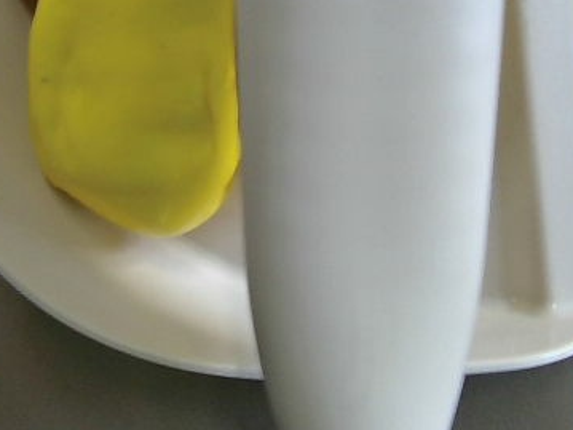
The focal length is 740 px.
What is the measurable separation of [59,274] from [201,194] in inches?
1.66

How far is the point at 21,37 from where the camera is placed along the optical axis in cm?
21.1

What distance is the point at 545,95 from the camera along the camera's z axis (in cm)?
20.6

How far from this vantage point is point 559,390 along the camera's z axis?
0.218m

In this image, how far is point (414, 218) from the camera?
93 millimetres

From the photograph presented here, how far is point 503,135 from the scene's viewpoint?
21.1cm

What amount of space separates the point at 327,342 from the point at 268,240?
0.016 m

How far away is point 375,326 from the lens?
95 millimetres

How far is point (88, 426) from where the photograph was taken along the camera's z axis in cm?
26.0

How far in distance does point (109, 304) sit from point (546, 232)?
0.405 ft

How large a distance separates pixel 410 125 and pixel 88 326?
0.117 m

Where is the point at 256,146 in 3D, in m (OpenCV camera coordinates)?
(-0.004, -0.009, 0.099)

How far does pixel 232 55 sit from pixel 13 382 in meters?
0.160

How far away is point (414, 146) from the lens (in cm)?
9.2

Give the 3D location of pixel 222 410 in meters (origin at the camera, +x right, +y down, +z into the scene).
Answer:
(-0.021, 0.065, 0.246)

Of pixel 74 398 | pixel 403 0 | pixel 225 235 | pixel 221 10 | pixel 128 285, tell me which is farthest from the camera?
pixel 74 398

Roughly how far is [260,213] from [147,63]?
0.087m

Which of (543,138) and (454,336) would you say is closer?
(454,336)

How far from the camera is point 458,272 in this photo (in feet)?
0.321

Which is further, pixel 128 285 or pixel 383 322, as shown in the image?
pixel 128 285

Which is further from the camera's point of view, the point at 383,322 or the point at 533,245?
the point at 533,245

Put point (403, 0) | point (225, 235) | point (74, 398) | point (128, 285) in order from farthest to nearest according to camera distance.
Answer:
point (74, 398)
point (225, 235)
point (128, 285)
point (403, 0)

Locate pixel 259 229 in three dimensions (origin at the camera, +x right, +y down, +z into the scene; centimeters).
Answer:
(-0.4, 0.2, 10.0)
